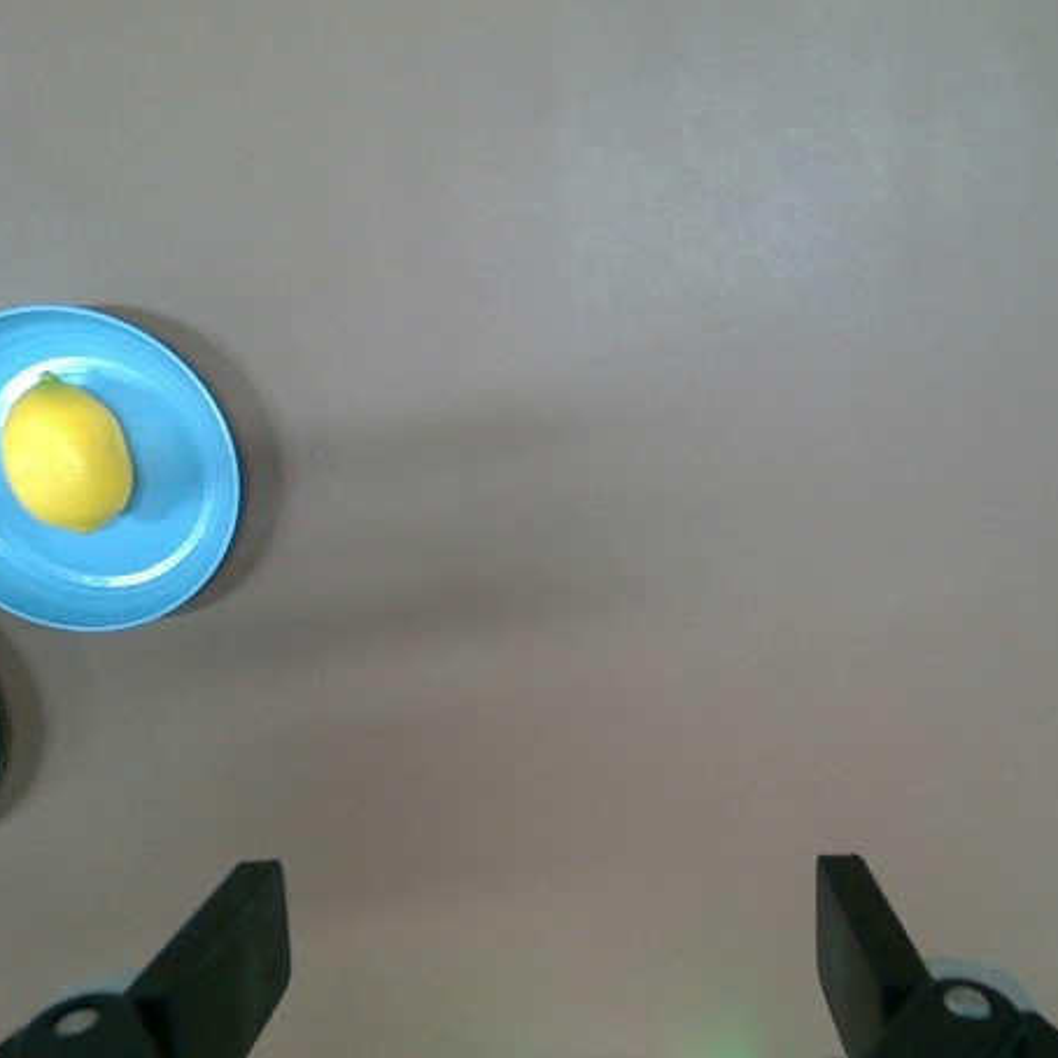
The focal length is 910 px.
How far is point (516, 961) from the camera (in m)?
0.661
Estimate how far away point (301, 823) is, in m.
0.627
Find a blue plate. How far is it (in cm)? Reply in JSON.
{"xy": [124, 574], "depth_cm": 56.7}
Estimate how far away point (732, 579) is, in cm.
59.2
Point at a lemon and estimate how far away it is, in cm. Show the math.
Pixel: (66, 462)
Opposite edges: (20, 503), (111, 412)
Size in the image = √((111 − 20)² + (503 − 412)²) = 129 px
Real size ≈ 7.0 cm
Depth = focal length × real size / size in the image = 910 × 7.0 / 129 = 49.4 cm
